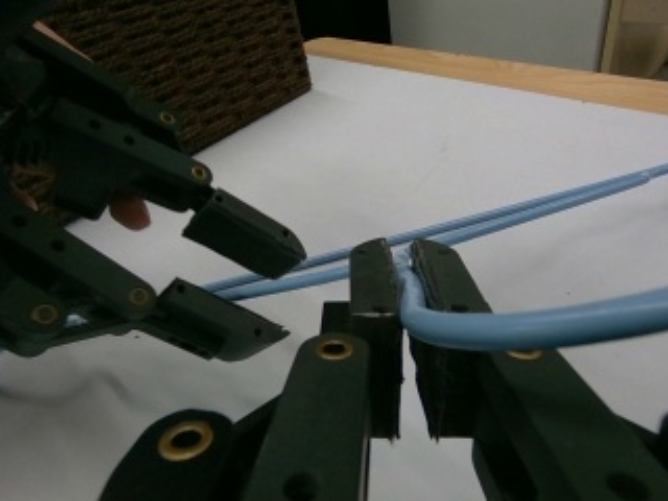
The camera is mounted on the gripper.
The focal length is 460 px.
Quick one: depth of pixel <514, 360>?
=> 6.5 cm
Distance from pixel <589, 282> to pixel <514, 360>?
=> 15.0 cm
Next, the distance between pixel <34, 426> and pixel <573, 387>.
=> 21.9 cm
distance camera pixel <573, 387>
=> 5.9 cm
